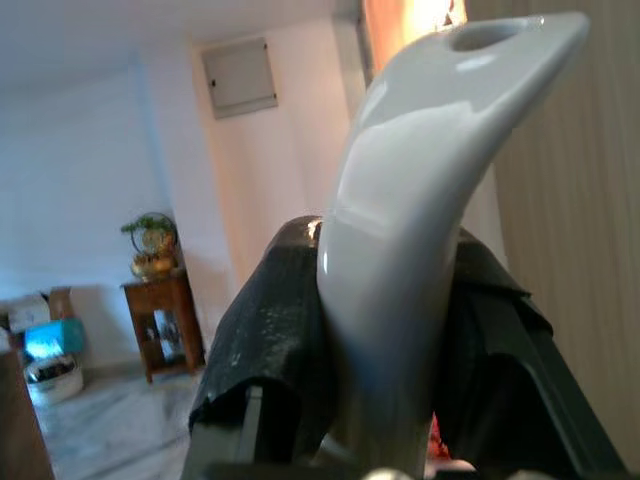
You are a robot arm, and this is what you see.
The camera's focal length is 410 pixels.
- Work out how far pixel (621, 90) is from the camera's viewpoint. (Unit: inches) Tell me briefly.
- Pixel (621, 90) sits about 29.5 in away.
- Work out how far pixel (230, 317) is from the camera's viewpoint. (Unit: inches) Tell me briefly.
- Pixel (230, 317) sits about 2.4 in away.
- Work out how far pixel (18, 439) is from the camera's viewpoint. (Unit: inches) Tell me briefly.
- Pixel (18, 439) sits about 35.9 in away.
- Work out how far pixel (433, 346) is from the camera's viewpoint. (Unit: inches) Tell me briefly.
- Pixel (433, 346) sits about 2.4 in away.
